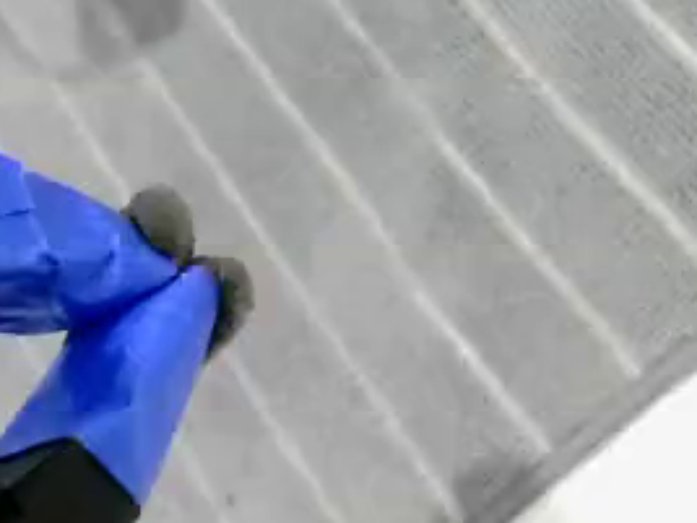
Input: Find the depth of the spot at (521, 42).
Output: Approximately 23.4 centimetres.
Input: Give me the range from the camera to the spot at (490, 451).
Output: Approximately 24.1 centimetres.
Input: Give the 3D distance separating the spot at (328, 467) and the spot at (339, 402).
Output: Approximately 1.4 centimetres.
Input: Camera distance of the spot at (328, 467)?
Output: Approximately 25.4 centimetres.
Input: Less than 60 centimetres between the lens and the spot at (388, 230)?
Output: Yep.
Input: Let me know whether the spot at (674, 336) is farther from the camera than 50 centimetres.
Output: Nope.
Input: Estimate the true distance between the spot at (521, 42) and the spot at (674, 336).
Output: Approximately 6.4 centimetres.
